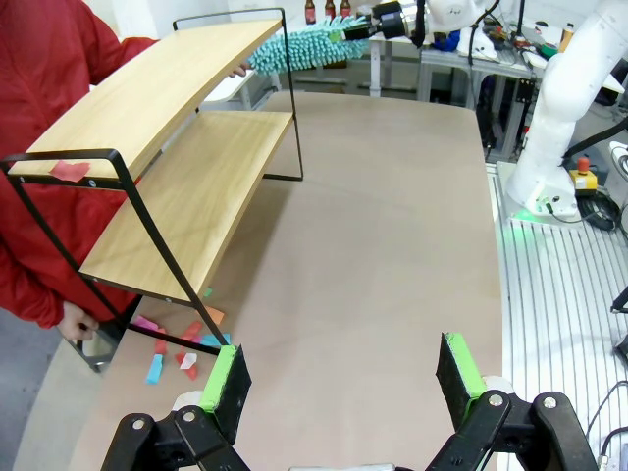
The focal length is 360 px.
Q: Which is at less depth: pixel column 418, row 193 or pixel column 365, row 310?
A: pixel column 365, row 310
Q: I'm wondering how far pixel column 400, row 204 is from pixel column 143, row 211. (in m) Just the number.
A: 0.512
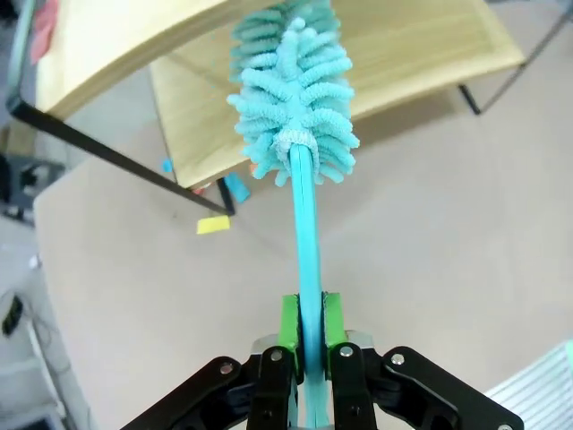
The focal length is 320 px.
Q: Which is at less depth: pixel column 462, row 197 or pixel column 285, row 315?
A: pixel column 285, row 315
Q: I'm wondering how far pixel column 553, row 180 is from pixel column 285, row 315. (in m) Just the number.
A: 0.508
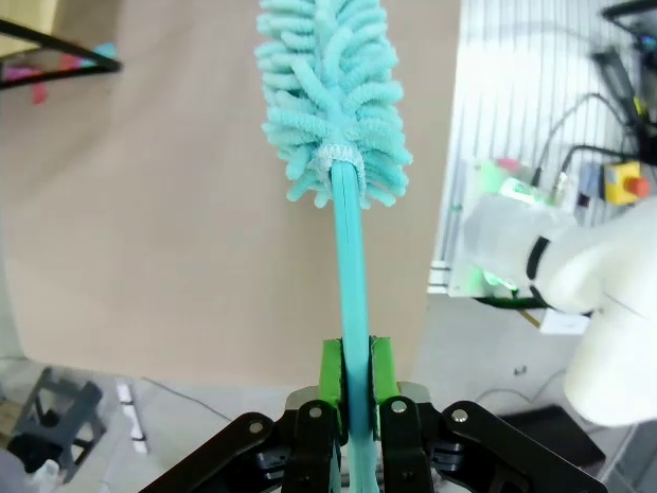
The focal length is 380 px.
Q: Which is at less depth: pixel column 314, row 104 or pixel column 37, row 347?
A: pixel column 314, row 104
Q: I'm wondering how far pixel column 234, row 32 is from pixel column 37, row 347. (in m) Just the number.
A: 0.515
